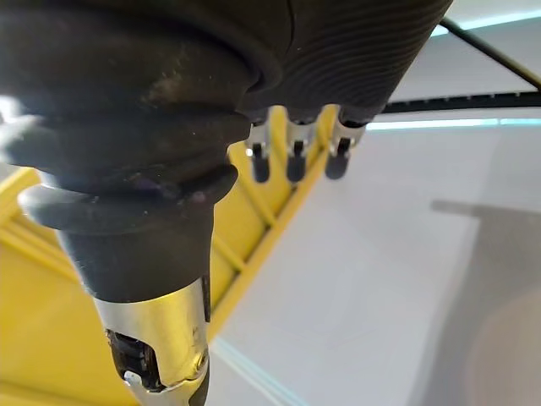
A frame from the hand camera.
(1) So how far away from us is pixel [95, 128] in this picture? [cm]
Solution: 4.2 centimeters.
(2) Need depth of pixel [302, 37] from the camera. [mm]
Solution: 73 millimeters.
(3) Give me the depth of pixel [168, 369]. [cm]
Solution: 7.4 centimeters.
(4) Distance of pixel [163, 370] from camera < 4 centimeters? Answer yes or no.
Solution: No.
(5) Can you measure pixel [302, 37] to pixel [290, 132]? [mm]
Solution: 90 millimeters.
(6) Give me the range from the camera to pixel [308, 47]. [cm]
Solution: 7.8 centimeters.
